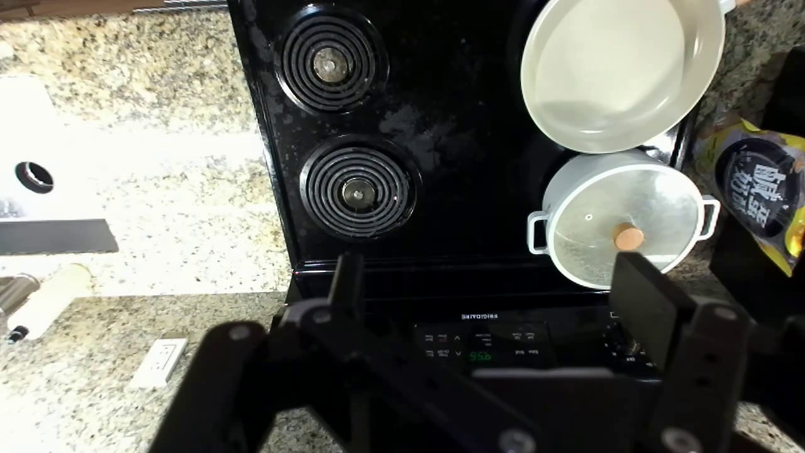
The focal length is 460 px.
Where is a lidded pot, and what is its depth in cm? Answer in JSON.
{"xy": [603, 208], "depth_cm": 70.5}
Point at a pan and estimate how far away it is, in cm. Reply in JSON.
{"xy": [613, 63], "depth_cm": 64.0}
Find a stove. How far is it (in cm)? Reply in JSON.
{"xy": [453, 177], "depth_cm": 73.6}
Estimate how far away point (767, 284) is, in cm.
76.5
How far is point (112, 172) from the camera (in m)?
0.801
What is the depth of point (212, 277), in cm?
92.3
